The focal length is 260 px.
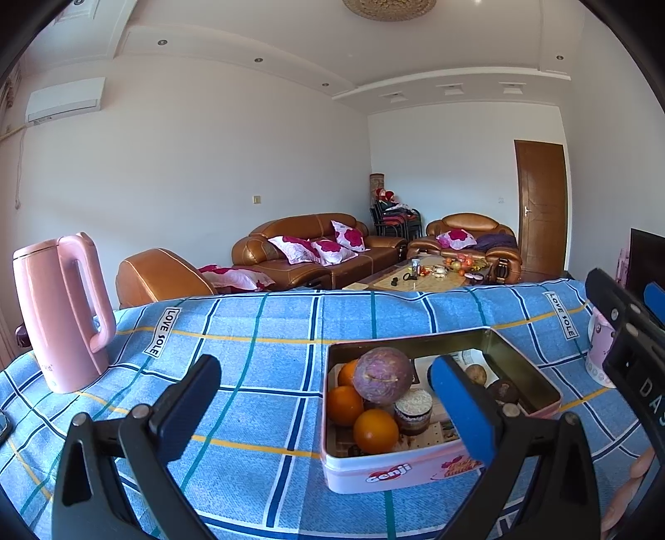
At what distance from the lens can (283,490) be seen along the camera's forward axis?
0.451ft

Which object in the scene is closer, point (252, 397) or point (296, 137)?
point (252, 397)

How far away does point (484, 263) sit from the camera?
6.266 feet

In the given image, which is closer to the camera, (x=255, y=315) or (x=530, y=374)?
(x=530, y=374)

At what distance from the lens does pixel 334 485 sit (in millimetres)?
133

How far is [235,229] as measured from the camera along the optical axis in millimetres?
2479

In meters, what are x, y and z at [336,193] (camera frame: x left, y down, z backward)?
(-0.160, -1.339, -3.607)

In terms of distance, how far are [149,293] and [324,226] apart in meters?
2.401

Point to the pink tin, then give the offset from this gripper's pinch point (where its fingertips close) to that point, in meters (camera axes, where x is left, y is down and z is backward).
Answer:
[399, 474], offset (-0.049, 0.090, 0.003)

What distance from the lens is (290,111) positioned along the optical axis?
107.64 inches

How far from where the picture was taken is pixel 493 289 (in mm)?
332

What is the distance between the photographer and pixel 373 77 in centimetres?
266.1

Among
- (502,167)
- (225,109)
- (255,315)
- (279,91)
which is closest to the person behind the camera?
(255,315)

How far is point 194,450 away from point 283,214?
116.63 inches

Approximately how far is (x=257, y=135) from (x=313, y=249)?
1.499 metres

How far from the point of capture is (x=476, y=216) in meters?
3.185

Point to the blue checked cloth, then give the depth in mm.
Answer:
[258, 332], 328 mm

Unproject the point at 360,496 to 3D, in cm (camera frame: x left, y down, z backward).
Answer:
(-2.5, 15.1, -13.3)

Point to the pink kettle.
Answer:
(62, 316)

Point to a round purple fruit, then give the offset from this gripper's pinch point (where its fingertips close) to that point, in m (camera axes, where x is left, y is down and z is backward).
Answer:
[382,374], offset (-0.042, 0.031, -0.043)

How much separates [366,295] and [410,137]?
4.463m

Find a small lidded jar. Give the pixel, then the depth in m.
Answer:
[412,411], 0.177 m
